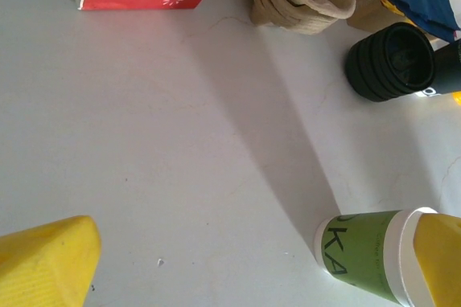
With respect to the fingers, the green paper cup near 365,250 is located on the right.
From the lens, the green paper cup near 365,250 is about 0.275 meters away.
